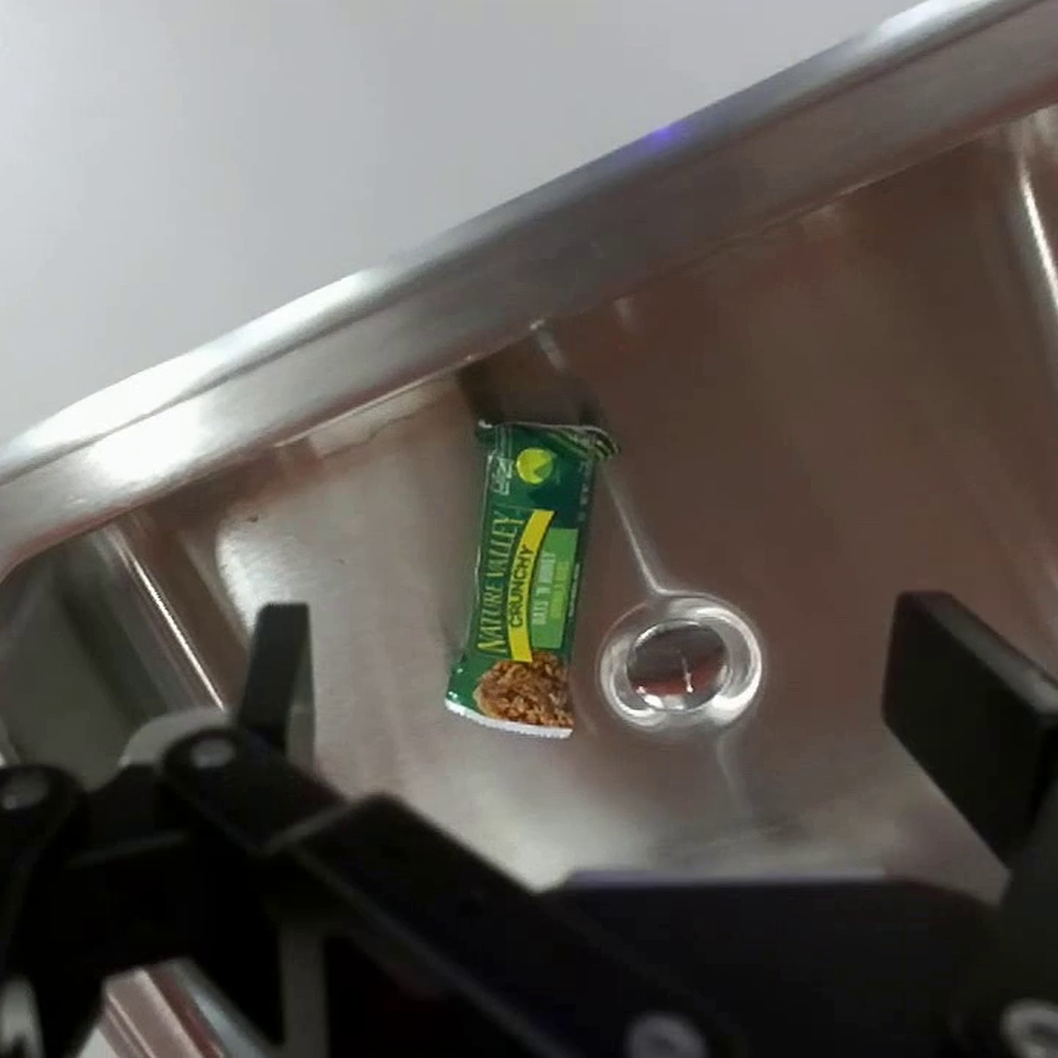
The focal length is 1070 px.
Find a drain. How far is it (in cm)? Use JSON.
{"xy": [678, 666], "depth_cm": 45.2}
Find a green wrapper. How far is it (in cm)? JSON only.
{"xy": [509, 685], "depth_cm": 44.3}
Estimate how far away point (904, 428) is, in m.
0.408
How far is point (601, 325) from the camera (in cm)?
40.5
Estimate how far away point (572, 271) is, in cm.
29.0
